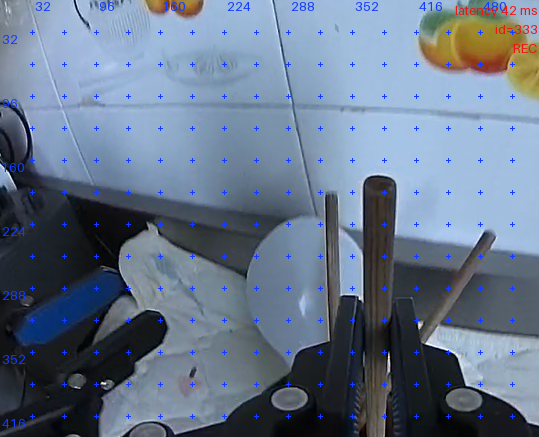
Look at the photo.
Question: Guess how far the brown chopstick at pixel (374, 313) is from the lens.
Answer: 11.1 cm

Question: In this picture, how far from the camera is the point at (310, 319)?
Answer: 26.4 cm

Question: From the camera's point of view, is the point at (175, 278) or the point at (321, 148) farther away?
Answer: the point at (175, 278)

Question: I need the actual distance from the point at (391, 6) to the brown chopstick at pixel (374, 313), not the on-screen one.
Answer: 20.9 cm

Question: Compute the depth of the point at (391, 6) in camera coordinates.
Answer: 24.6 cm

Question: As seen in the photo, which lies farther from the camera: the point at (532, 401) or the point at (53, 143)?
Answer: the point at (53, 143)

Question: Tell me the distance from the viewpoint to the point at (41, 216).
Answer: 44.7 cm

